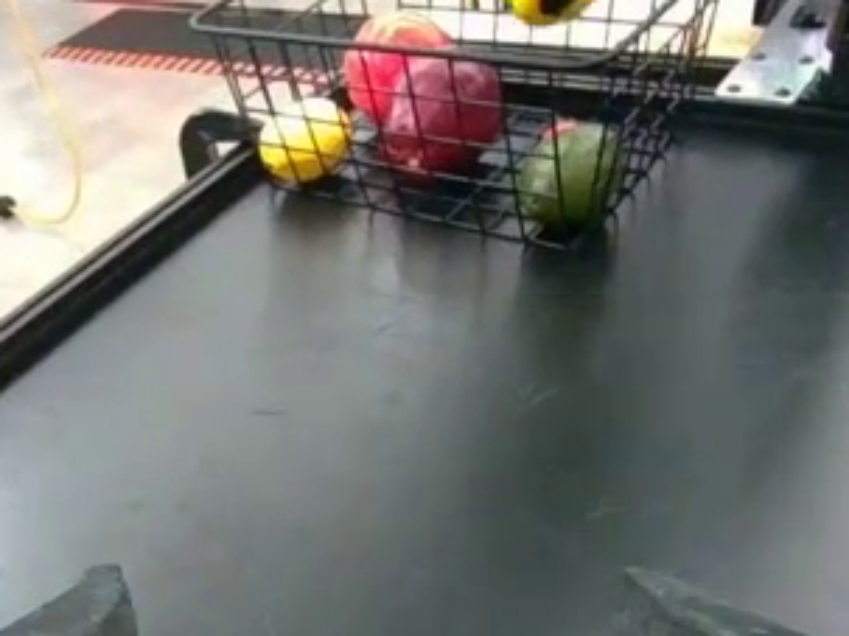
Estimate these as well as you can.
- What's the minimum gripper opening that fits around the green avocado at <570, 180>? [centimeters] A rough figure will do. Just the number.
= 6
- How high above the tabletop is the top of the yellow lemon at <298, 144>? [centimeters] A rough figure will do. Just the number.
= 5
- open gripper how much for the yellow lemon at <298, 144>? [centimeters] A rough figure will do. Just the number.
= 6
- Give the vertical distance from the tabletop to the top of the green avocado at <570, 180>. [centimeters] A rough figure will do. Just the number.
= 5
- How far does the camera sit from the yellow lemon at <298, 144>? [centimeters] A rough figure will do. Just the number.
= 62
